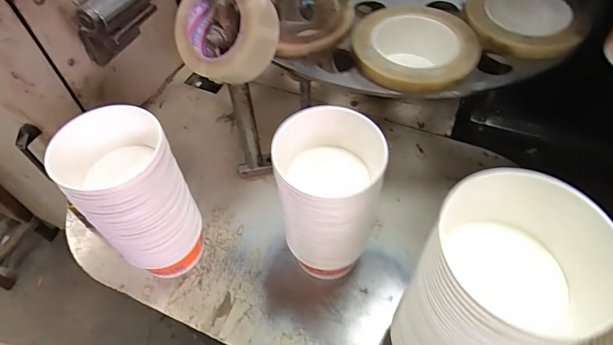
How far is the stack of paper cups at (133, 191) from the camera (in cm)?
50.0
